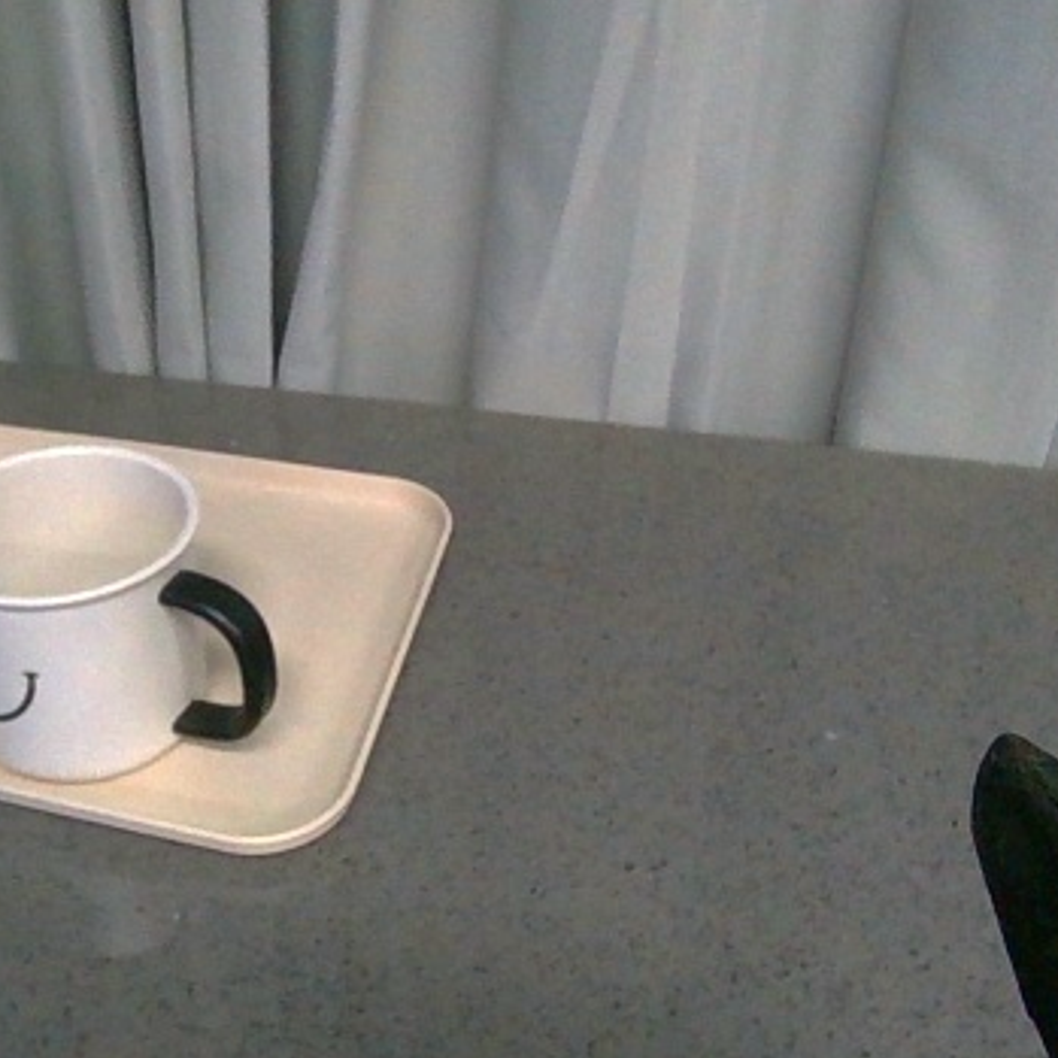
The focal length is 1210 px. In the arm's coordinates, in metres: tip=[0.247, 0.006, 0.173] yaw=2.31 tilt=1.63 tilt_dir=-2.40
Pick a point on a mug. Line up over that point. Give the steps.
Mug: pixel (50, 550)
Going straight down, the gripper lands: below the image
Error right in the image: about -0.140 m
Error up in the image: about 0.330 m
Image right, in the arm's axes = (cos(yaw), sin(yaw)) = (cos(2.31), sin(2.31)) = (-0.674, 0.739)
Image up, in the arm's axes = (-sin(yaw), cos(yaw)) = (-0.739, -0.674)
Move = error right * image right + error up * image up = -0.140 * (-0.674, 0.739) + 0.330 * (-0.739, -0.674) = (-0.150, -0.326) m
Goal = tip + move = (0.247, 0.006) + (-0.150, -0.326) = (0.097, -0.320) m
Length of the move = sqrt((-0.150)^2 + (-0.326)^2) = 0.359 m
Lined up already (within 0.02 m)? 0.359 >= 0.02, so no
